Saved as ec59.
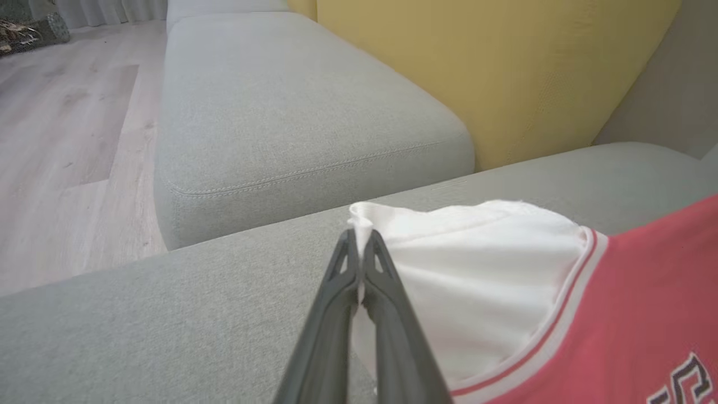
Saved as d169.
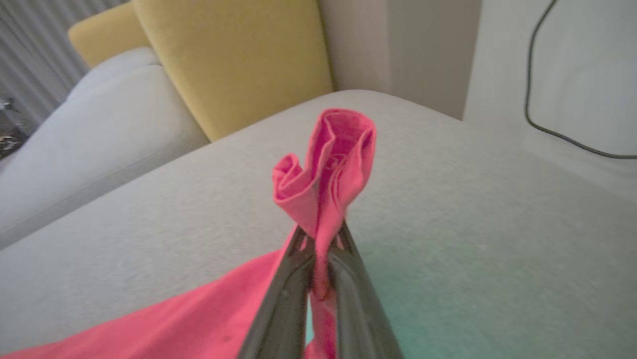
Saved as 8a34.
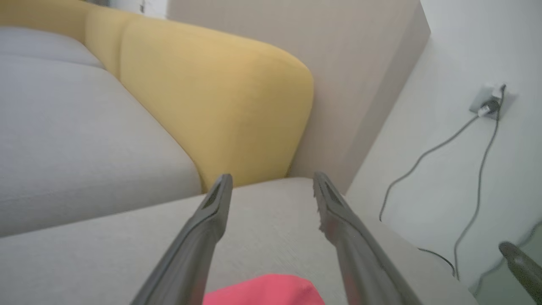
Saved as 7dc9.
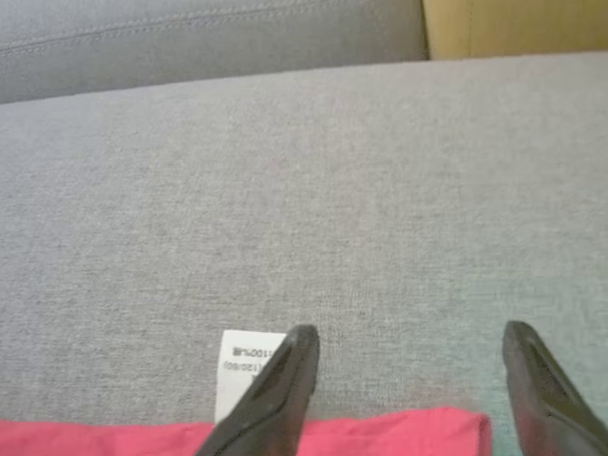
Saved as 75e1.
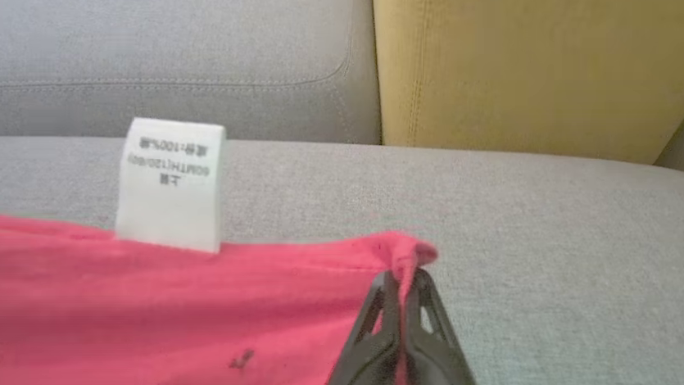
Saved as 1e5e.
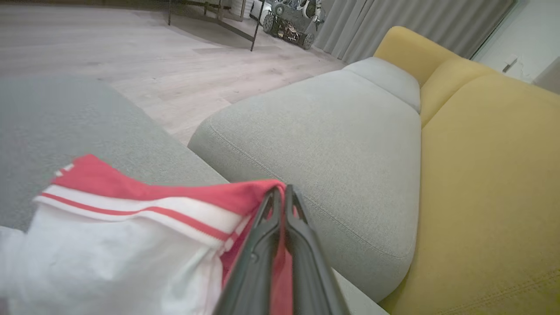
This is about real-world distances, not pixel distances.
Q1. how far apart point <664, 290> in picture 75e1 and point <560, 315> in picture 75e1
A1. 6.6 cm.

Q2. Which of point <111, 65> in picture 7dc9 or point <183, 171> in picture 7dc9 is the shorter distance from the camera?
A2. Point <183, 171> in picture 7dc9.

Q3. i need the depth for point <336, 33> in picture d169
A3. 48.3 cm.

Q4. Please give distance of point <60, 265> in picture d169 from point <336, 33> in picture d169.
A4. 55.1 cm.

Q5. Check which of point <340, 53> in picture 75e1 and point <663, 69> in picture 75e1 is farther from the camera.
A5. Point <340, 53> in picture 75e1.

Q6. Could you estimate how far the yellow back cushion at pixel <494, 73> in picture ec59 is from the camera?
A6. 49.9 cm.

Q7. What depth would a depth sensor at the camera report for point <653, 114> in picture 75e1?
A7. 36.4 cm.

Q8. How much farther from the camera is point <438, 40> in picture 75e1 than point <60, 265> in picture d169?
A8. 11.7 cm.

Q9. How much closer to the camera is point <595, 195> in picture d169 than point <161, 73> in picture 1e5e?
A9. 102.0 cm.

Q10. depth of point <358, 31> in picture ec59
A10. 88.4 cm.

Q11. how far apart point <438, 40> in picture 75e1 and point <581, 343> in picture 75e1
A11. 26.9 cm.

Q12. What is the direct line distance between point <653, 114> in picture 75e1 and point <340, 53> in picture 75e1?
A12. 33.1 cm.

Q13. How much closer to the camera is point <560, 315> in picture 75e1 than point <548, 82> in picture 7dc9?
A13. 7.6 cm.

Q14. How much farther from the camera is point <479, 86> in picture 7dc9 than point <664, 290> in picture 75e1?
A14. 7.3 cm.

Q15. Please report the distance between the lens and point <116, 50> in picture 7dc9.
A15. 46.3 cm.

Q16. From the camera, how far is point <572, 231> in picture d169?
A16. 15.4 cm.

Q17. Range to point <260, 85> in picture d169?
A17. 48.1 cm.

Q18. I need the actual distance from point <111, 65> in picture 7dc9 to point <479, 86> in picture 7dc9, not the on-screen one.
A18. 34.2 cm.

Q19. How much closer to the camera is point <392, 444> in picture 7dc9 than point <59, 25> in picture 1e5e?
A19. 105.9 cm.

